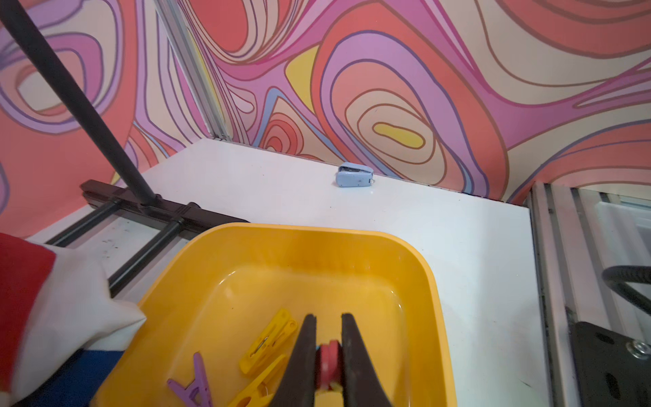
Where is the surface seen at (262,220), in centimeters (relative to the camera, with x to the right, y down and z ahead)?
(-10.0, 2.9, 35.3)

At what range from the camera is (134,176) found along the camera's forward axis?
0.33 m

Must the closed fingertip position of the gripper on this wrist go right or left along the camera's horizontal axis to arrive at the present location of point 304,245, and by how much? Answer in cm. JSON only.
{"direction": "left", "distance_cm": 2.5}

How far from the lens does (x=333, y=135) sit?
48.3 centimetres

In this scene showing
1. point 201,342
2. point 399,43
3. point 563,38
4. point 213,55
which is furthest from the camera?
point 213,55

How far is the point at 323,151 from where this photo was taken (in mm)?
526

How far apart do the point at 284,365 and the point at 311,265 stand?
9.2 centimetres

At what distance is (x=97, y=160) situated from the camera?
0.47 m

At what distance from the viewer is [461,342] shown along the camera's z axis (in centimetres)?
20.5

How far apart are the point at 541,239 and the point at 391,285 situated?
0.20 meters

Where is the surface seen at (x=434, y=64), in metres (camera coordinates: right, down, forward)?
(0.151, -0.178, 0.318)

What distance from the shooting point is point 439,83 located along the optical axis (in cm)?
32.9

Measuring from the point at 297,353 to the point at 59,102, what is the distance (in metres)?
0.63

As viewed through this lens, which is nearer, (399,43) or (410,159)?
(399,43)

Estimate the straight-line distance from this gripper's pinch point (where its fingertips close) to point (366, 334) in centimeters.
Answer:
14.1

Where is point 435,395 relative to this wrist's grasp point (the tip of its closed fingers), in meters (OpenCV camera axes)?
(0.067, 0.063, 0.045)

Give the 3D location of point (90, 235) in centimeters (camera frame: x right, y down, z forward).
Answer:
(-37.9, 5.2, 36.4)

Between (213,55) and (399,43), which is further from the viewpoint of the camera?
(213,55)

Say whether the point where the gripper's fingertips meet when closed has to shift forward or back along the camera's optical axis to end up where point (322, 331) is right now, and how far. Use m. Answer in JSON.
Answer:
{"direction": "forward", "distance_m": 0.125}

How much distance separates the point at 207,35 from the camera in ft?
1.65

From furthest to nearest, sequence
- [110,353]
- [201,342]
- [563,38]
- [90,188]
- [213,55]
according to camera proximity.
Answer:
[213,55], [90,188], [563,38], [201,342], [110,353]

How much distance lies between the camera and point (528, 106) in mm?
294

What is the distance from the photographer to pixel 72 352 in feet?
0.45

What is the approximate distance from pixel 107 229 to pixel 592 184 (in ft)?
2.42

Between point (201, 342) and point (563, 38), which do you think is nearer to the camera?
point (201, 342)

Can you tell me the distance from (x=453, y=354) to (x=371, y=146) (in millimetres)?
339

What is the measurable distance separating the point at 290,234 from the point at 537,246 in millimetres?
292
